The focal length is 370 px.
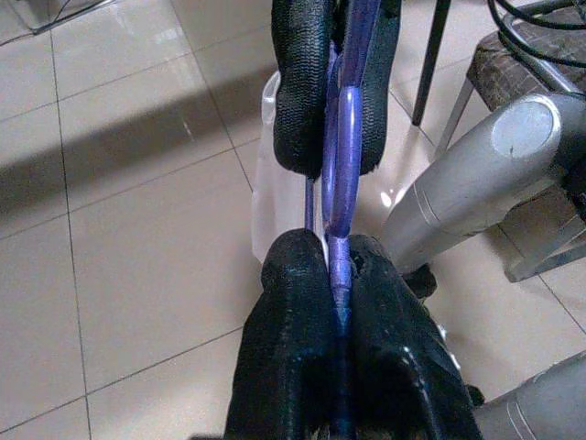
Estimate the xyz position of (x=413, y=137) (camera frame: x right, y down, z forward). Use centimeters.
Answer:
(34.6, -24.2, 110.0)

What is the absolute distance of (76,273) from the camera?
3.226ft

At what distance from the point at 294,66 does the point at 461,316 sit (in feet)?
2.88

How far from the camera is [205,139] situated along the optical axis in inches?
45.94

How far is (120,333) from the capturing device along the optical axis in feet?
2.94

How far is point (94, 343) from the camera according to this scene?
892 millimetres

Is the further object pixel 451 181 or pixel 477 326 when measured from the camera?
pixel 477 326

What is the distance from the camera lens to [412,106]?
1.16 metres

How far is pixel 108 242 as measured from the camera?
40.05 inches

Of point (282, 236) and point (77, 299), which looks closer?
point (282, 236)

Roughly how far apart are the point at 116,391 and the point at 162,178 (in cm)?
57.9

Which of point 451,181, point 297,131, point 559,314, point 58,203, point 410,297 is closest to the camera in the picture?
point 410,297

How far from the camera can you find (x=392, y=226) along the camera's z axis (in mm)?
534

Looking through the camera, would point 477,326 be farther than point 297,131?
Yes

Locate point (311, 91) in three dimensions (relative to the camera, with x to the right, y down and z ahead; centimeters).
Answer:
(0.4, -3.2, 9.3)

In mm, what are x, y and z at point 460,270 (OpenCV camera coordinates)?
(396, 123, 898)

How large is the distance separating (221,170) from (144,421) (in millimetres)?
665

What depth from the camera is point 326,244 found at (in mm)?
83

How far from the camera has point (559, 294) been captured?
0.85 metres

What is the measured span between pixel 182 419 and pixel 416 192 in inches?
27.22

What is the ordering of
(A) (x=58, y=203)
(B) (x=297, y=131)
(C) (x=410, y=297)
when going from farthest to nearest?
(A) (x=58, y=203) > (B) (x=297, y=131) > (C) (x=410, y=297)

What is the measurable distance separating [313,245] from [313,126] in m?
0.03

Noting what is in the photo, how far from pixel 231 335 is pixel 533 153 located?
728 mm
